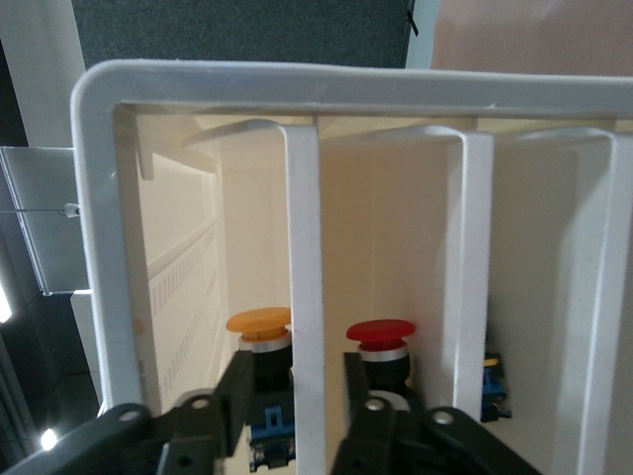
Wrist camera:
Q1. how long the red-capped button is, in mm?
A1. I'd guess 34 millimetres.

